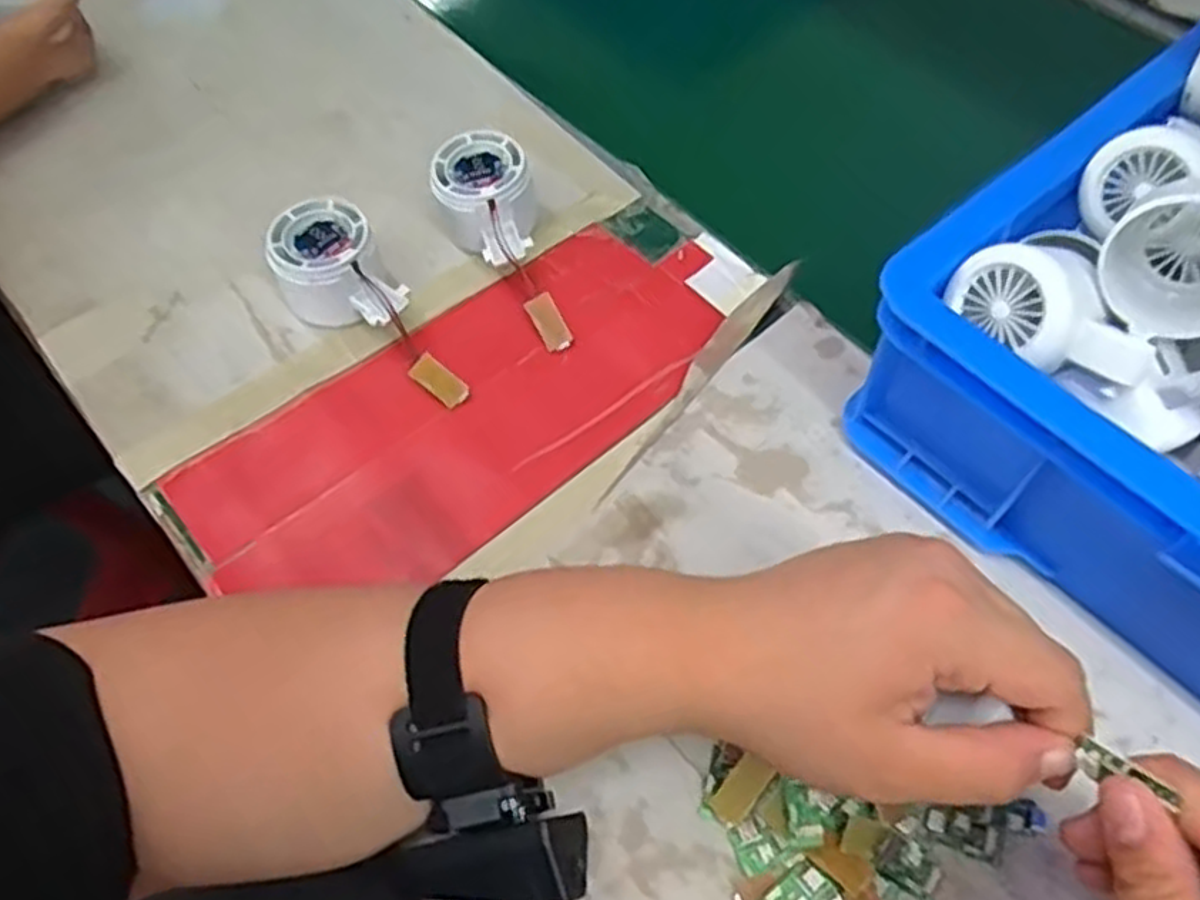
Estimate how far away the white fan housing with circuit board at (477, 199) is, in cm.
54.4
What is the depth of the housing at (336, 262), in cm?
51.1
